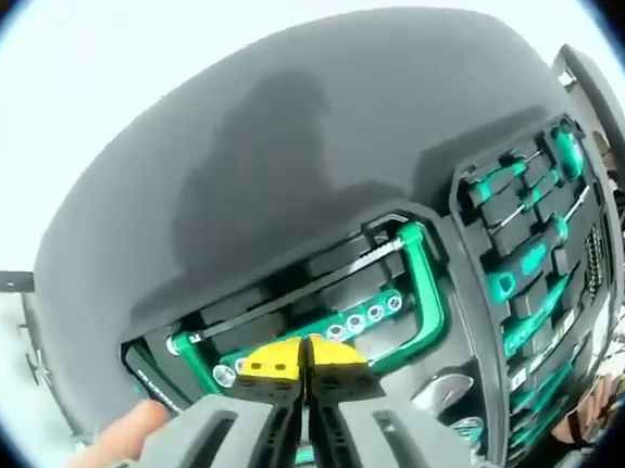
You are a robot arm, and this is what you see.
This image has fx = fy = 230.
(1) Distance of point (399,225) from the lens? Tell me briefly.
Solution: 10.9 centimeters.
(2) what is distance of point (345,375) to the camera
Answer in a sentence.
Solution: Point (345,375) sits about 7.1 centimeters away.
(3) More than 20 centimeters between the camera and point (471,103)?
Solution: No
